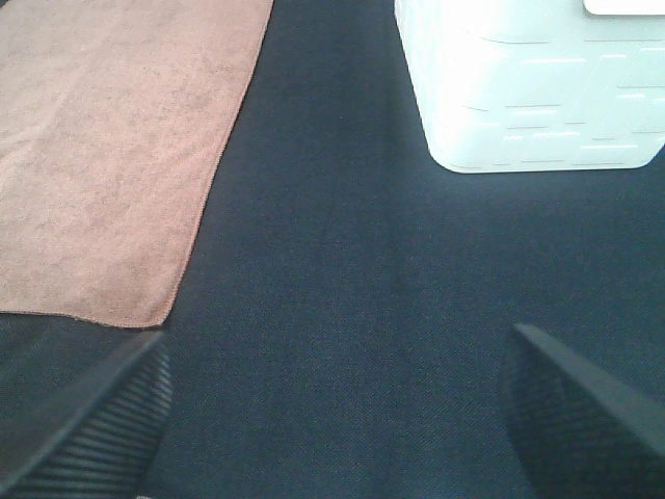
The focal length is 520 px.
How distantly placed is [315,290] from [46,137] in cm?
30.6

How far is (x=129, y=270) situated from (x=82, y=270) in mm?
35

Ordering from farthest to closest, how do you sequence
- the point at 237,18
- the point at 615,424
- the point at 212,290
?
1. the point at 237,18
2. the point at 212,290
3. the point at 615,424

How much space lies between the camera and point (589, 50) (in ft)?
1.148

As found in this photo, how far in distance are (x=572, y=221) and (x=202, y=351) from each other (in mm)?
314

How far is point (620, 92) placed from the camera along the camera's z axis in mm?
384

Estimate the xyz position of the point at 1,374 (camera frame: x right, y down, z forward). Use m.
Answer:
(-0.221, 0.096, 0.351)

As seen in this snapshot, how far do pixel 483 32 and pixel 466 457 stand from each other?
26.9 centimetres

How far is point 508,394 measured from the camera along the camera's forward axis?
118 mm

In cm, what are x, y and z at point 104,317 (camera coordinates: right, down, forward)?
(-16.5, 6.2, 37.9)

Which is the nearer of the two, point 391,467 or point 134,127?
point 391,467

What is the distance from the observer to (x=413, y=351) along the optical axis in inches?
14.37

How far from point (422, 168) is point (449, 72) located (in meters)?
0.106

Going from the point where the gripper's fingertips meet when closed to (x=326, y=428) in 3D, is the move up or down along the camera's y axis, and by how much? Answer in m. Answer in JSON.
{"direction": "down", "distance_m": 0.094}

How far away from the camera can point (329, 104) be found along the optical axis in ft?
1.748

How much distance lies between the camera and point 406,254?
41.6cm

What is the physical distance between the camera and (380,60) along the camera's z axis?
58.1 cm

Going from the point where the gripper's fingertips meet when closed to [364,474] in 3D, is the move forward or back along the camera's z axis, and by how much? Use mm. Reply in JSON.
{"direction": "forward", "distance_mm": 196}

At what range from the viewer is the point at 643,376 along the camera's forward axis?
1.160 feet

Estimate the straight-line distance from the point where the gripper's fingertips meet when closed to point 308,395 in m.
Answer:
0.239

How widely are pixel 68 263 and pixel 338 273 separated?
0.690ft

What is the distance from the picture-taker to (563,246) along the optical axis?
1.383 feet

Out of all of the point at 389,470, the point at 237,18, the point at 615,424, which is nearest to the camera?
the point at 615,424

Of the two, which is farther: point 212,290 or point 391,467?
point 212,290

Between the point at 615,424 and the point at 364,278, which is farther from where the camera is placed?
the point at 364,278

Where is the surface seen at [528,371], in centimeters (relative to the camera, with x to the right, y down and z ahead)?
(4.0, 2.8, 10.6)

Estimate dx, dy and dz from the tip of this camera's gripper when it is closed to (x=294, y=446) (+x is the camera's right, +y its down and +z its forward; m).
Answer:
(-0.024, 0.103, 0.206)
